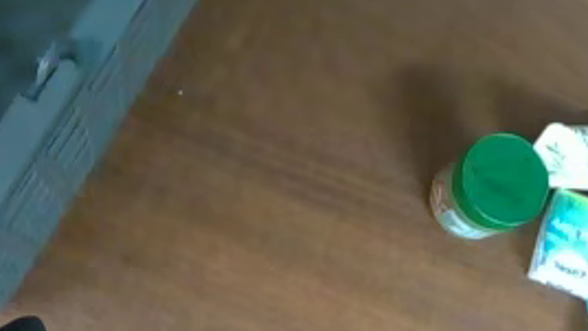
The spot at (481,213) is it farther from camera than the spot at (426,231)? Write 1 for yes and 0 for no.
0
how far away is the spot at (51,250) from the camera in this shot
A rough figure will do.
21 in.
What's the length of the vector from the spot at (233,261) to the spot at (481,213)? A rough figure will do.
7 in.
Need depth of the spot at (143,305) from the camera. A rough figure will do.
21 in.
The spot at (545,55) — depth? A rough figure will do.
24 in.
